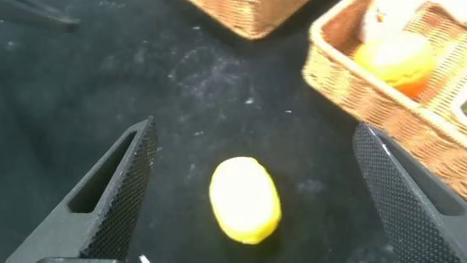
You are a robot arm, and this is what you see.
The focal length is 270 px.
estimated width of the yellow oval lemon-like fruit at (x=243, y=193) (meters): 0.06
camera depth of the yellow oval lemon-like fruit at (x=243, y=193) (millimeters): 244
